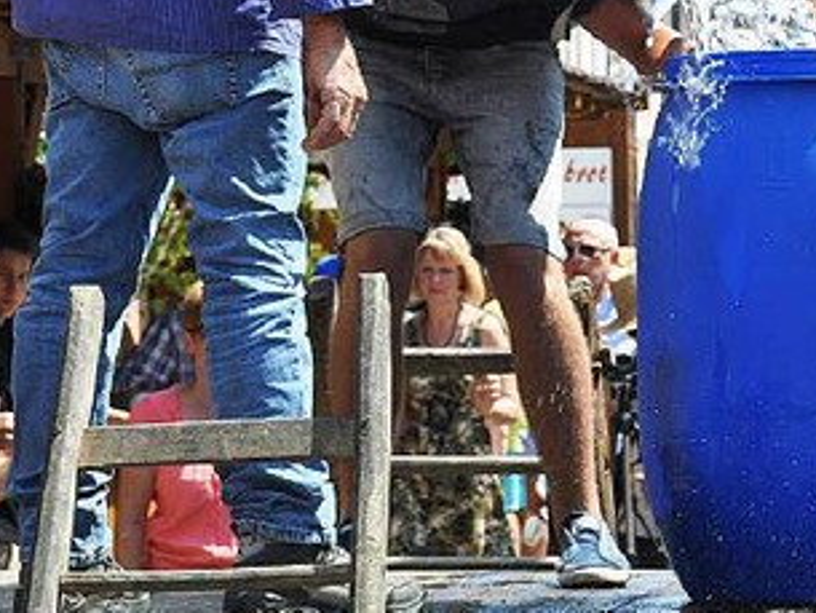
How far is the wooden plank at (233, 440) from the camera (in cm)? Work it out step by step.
Edge pixels: (80, 445), (356, 436)
True size ≈ 40.5 cm
Size in the image = √((356 - 80)² + (445 - 436)²) = 276 px
Focal length ≈ 3710 px
Distance from the camera = focal length × true size / size in the image = 3710 × 40.5 / 276 = 544.4 cm
